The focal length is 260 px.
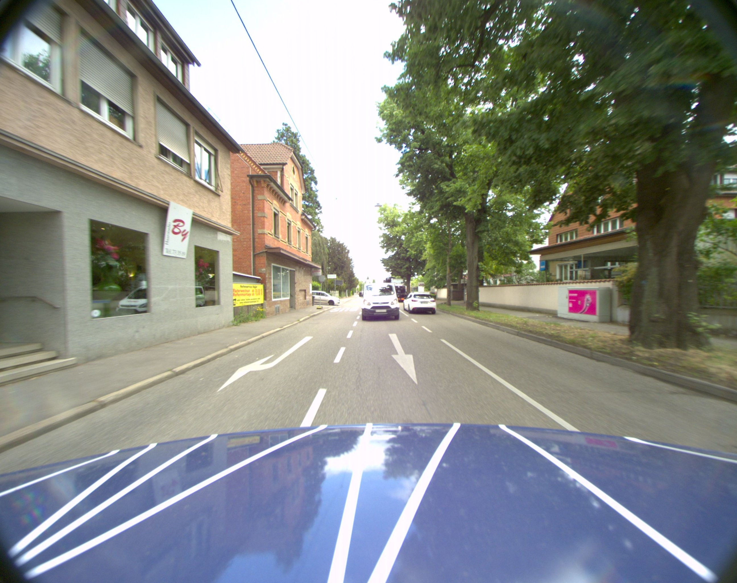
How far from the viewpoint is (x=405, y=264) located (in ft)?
141

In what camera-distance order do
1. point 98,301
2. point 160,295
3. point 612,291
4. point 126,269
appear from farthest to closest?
point 612,291
point 160,295
point 126,269
point 98,301

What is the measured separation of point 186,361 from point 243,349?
1.67 meters

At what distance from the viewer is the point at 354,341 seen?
864 centimetres

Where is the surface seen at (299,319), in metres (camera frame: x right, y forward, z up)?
(-4.04, 14.81, -1.42)

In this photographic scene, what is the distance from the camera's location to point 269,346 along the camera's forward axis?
328 inches

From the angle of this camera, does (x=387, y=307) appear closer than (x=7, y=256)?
No

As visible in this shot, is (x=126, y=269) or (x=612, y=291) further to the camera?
(x=612, y=291)

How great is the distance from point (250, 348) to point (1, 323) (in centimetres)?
463

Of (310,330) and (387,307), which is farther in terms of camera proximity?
(387,307)

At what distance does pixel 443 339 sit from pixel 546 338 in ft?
10.1

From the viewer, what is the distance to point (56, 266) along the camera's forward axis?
188 inches

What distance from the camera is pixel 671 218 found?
5001 mm

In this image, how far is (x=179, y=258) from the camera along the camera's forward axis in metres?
7.80

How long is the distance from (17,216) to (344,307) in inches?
898

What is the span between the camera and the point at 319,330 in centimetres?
1150

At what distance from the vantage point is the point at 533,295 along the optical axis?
642 inches

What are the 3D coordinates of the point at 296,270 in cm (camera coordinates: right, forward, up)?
(-559, 1986, 183)

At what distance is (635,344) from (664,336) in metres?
0.54

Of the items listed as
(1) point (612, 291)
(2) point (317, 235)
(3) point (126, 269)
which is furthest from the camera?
(2) point (317, 235)

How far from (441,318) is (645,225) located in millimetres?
10184

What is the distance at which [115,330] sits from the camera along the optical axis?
19.2 feet

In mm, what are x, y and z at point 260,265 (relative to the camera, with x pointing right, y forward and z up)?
(-5970, 14176, 1604)
